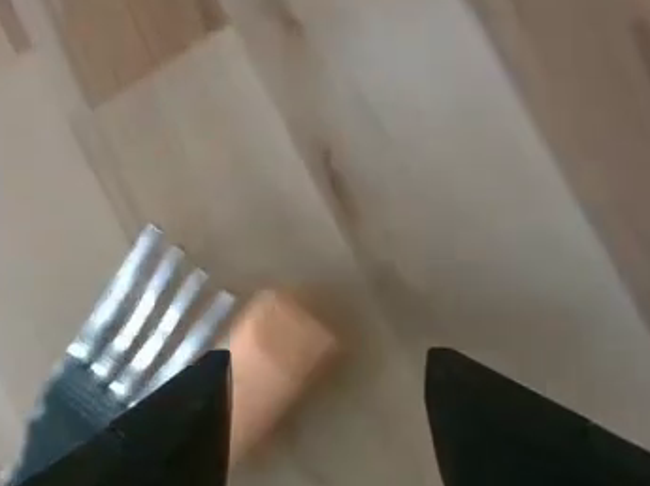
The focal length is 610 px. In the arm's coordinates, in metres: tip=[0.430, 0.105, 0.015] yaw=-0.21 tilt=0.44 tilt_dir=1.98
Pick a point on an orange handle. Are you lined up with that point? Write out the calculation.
Orange handle: pixel (279, 347)
Going straight down, the gripper lands at: (353, 362)
Offset right in the image ≈ -0.013 m
Offset up in the image ≈ 0.004 m
Image right, in the arm's axes = (cos(yaw), sin(yaw)) = (cos(-0.21), sin(-0.21)) = (0.978, -0.208)
Image up, in the arm's axes = (-sin(yaw), cos(yaw)) = (0.208, 0.978)
Move = offset right · image right + offset up · image up = -0.013 · (0.978, -0.208) + 0.004 · (0.208, 0.978) = (-0.012, 0.007) m
Goal = tip + move = (0.430, 0.105) + (-0.012, 0.007) = (0.418, 0.112) m
Length of the move = √((-0.012)² + 0.007²) = 0.014 m
Lined up (within 0.02 m)? 0.014 < 0.02, so yes
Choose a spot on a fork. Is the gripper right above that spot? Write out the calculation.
Fork: pixel (125, 336)
Going straight down, the gripper lands at: (353, 362)
Offset right in the image ≈ -0.053 m
Offset up in the image ≈ 0.004 m
Image right, in the arm's axes = (cos(yaw), sin(yaw)) = (cos(-0.21), sin(-0.21)) = (0.978, -0.208)
Image up, in the arm's axes = (-sin(yaw), cos(yaw)) = (0.208, 0.978)
Move = offset right · image right + offset up · image up = -0.053 · (0.978, -0.208) + 0.004 · (0.208, 0.978) = (-0.051, 0.015) m
Goal = tip + move = (0.430, 0.105) + (-0.051, 0.015) = (0.379, 0.120) m
Length of the move = √((-0.051)² + 0.015²) = 0.053 m
Lined up (within 0.02 m)? 0.053 ≥ 0.02, so no
